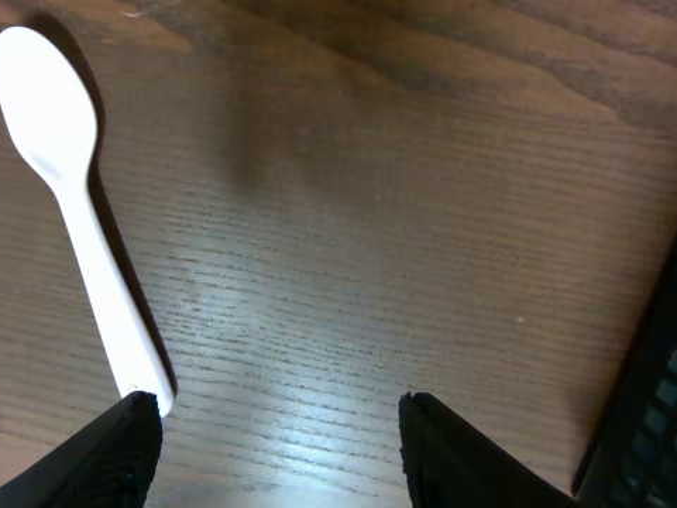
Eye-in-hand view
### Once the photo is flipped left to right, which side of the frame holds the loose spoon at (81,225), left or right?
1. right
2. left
1

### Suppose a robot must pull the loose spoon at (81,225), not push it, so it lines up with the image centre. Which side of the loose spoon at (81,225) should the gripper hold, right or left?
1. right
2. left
1

